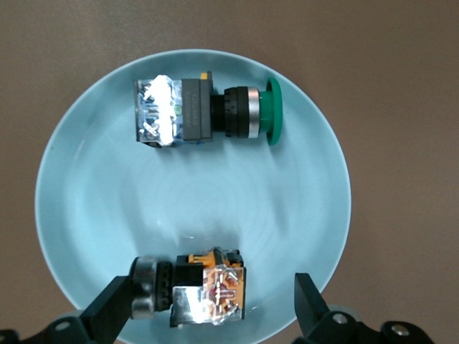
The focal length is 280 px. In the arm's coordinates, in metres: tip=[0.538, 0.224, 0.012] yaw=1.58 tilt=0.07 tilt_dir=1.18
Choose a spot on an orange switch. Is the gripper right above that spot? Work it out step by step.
Orange switch: at (204, 287)
Where the gripper would land: (214, 280)
Error right in the picture: about -0.006 m
Error up in the picture: about 0.002 m
Picture right, in the arm's axes = (cos(yaw), sin(yaw)) = (cos(1.58), sin(1.58)) = (-0.009, 1.000)
Picture up, in the arm's axes = (-sin(yaw), cos(yaw)) = (-1.000, -0.009)
Move = error right * picture right + error up * picture up = -0.006 * (-0.009, 1.000) + 0.002 * (-1.000, -0.009) = (-0.002, -0.006) m
Target = tip + move = (0.538, 0.224) + (-0.002, -0.006) = (0.536, 0.218) m
Distance to move = sqrt((-0.002)^2 + (-0.006)^2) = 0.006 m
Lined up (within 0.02 m)? 0.006 < 0.02, so yes
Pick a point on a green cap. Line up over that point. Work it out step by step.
Green cap: at (274, 112)
Where the gripper would land: (214, 280)
Error right in the picture: about 0.035 m
Error up in the picture: about 0.097 m
Picture right, in the arm's axes = (cos(yaw), sin(yaw)) = (cos(1.58), sin(1.58)) = (-0.009, 1.000)
Picture up, in the arm's axes = (-sin(yaw), cos(yaw)) = (-1.000, -0.009)
Move = error right * picture right + error up * picture up = 0.035 * (-0.009, 1.000) + 0.097 * (-1.000, -0.009) = (-0.097, 0.034) m
Target = tip + move = (0.538, 0.224) + (-0.097, 0.034) = (0.441, 0.258) m
Distance to move = sqrt((-0.097)^2 + 0.034^2) = 0.103 m
Already lined up (within 0.02 m)? 0.103 >= 0.02, so no
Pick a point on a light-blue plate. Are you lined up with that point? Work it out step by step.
Light-blue plate: at (72, 179)
Where the gripper would land: (214, 280)
Error right in the picture: about -0.085 m
Error up in the picture: about 0.061 m
Picture right, in the arm's axes = (cos(yaw), sin(yaw)) = (cos(1.58), sin(1.58)) = (-0.009, 1.000)
Picture up, in the arm's axes = (-sin(yaw), cos(yaw)) = (-1.000, -0.009)
Move = error right * picture right + error up * picture up = -0.085 * (-0.009, 1.000) + 0.061 * (-1.000, -0.009) = (-0.060, -0.086) m
Target = tip + move = (0.538, 0.224) + (-0.060, -0.086) = (0.478, 0.138) m
Distance to move = sqrt((-0.060)^2 + (-0.086)^2) = 0.105 m
Lined up (within 0.02 m)? 0.105 >= 0.02, so no
